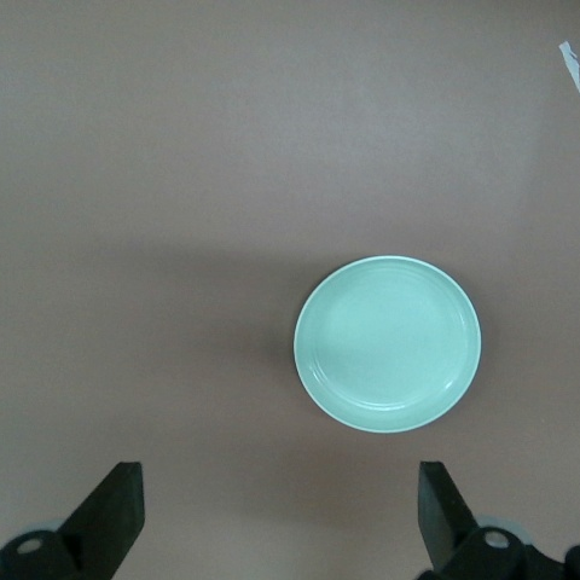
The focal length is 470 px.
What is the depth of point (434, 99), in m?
0.464
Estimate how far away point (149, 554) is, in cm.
59.1
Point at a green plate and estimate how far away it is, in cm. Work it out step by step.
Pixel: (387, 332)
Edges: (294, 344), (480, 344)
Apparent span = 480 - 294 = 186 px
Actual span: about 19.6 cm
Distance = focal length * actual span / apparent span = 470 * 19.6 / 186 = 49.5 cm
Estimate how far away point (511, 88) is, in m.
0.459
